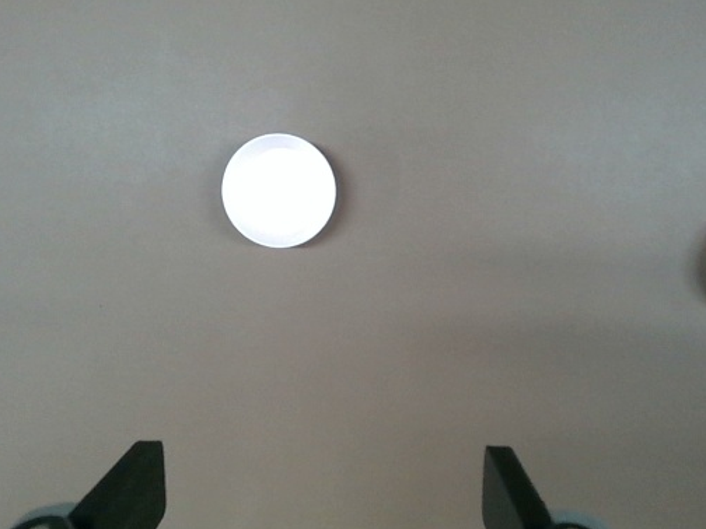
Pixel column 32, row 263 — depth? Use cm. 63.6 centimetres
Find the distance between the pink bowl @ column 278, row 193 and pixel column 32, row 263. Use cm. 30.3 centimetres
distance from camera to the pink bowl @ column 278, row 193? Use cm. 60.7 centimetres
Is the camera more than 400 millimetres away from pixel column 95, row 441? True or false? true
